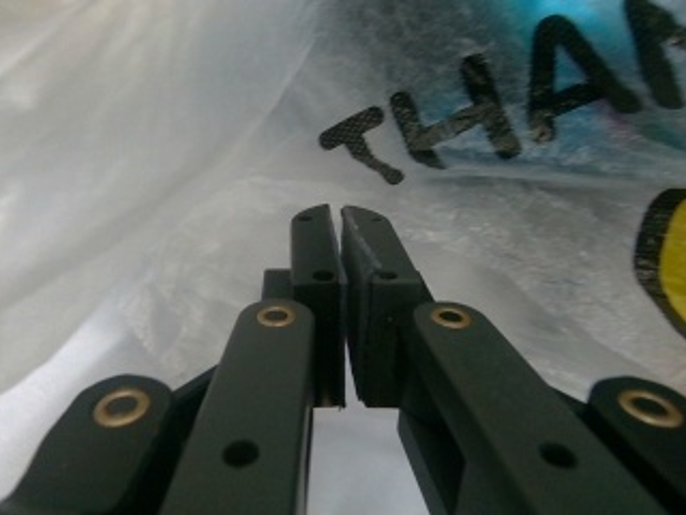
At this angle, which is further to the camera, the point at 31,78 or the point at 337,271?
the point at 31,78

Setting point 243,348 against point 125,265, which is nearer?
point 243,348

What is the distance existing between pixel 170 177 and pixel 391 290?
15.2 centimetres

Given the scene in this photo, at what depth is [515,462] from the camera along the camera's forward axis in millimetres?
51

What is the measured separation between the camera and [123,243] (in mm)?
181

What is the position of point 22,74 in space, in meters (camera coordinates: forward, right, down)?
(0.223, -0.163, -0.094)

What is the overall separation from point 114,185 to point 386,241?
14.5 cm

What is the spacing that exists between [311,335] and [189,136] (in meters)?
0.172

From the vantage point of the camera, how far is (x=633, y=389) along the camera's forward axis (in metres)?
0.066

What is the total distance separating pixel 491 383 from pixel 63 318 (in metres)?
0.154

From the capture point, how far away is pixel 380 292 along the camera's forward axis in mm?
84

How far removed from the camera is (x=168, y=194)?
19.9cm

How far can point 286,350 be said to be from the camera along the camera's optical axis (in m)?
0.069

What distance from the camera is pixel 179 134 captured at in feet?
0.703

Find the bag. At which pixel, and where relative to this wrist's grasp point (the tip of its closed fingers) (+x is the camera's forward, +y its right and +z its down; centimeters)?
(116, 162), offset (8.9, -10.2, -4.5)

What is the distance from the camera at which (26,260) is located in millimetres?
170

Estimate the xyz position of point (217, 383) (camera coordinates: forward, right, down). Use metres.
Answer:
(0.062, -0.017, 0.017)

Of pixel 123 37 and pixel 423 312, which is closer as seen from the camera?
pixel 423 312
